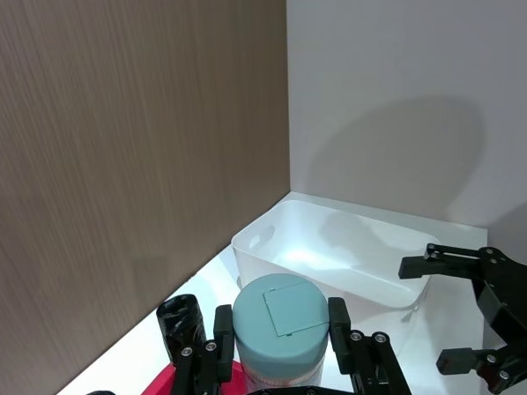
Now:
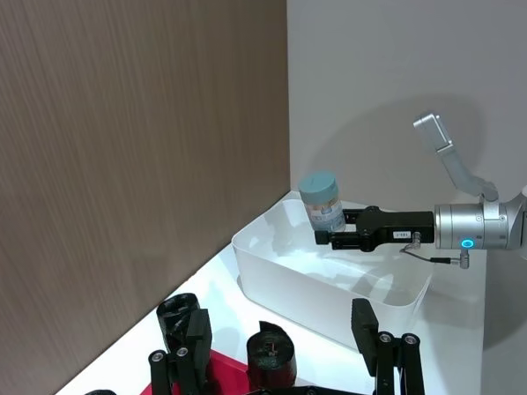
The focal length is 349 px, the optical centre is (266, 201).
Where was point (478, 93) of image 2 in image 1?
[478, 94]
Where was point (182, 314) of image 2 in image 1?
[182, 315]
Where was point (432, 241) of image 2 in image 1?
moved
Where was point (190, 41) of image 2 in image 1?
[190, 43]
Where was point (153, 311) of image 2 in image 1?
[153, 312]
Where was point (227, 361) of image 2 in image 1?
hidden
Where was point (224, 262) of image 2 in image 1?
[224, 263]
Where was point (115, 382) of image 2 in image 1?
[115, 383]
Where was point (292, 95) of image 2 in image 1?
[291, 96]
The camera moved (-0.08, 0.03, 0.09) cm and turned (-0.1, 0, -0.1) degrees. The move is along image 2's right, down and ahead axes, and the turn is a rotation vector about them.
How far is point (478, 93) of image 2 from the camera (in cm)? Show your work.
In image 1: (478, 94)
Lens distortion: small
Without the rotation = (478, 94) rotated by (0.1, 0, 0.1) degrees = (478, 94)
Shift in y = 94 - 93 = 1 px, too small to triangulate
Depth ~ 67.2 cm
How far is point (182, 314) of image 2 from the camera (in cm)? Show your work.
In image 1: (182, 315)
Lens distortion: small
Without the rotation = (182, 315) rotated by (0.1, 0, 0.1) degrees = (182, 314)
Shift in x = 182 - 182 = 0 px, too small to triangulate
Depth ~ 36.5 cm
